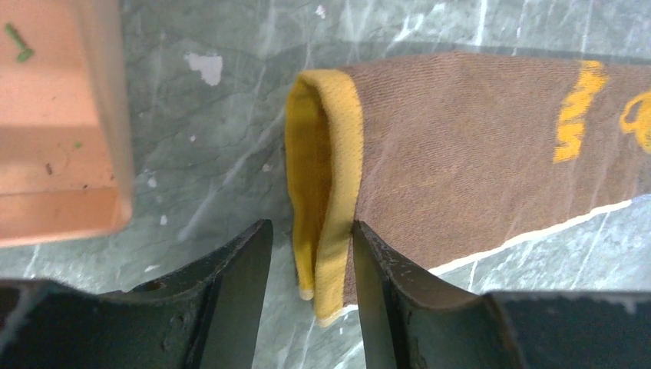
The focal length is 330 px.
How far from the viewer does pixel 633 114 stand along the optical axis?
27.3 cm

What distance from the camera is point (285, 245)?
160 mm

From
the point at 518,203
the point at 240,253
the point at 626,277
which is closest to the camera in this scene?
the point at 240,253

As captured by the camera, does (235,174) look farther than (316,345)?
No

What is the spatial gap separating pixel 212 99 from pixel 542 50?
0.21 metres

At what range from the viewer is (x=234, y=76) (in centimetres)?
13.0

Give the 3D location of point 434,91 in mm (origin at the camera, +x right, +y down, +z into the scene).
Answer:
(56, -48, 167)

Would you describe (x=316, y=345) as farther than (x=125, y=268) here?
Yes

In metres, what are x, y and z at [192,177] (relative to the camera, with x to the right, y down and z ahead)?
(-0.053, -0.004, 0.132)

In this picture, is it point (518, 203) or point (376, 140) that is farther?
point (518, 203)

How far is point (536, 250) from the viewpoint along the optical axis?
10.83 inches

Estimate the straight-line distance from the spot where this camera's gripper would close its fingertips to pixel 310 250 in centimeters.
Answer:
1.4

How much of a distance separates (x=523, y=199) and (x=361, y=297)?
0.546 feet

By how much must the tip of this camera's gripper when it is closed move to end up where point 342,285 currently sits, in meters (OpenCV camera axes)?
(0.015, 0.033, 0.018)

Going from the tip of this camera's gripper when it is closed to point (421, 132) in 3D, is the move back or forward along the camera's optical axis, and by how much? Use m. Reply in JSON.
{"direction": "forward", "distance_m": 0.023}

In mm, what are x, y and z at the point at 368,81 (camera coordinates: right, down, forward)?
(19, -46, 145)

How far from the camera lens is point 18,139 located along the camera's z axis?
4.03 inches

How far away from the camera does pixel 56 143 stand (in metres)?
0.11

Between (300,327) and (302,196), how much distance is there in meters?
0.08

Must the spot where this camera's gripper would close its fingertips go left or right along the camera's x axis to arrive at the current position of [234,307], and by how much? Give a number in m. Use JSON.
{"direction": "left", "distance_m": 0.020}

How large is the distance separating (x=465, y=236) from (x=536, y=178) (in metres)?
0.07

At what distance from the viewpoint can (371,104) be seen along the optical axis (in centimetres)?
14.9

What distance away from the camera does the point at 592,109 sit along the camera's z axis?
24.2 centimetres

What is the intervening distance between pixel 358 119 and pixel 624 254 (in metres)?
0.41

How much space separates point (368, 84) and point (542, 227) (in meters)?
0.20

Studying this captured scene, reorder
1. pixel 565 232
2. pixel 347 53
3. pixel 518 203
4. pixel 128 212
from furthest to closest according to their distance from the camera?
pixel 565 232, pixel 518 203, pixel 347 53, pixel 128 212

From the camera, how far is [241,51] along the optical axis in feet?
0.42
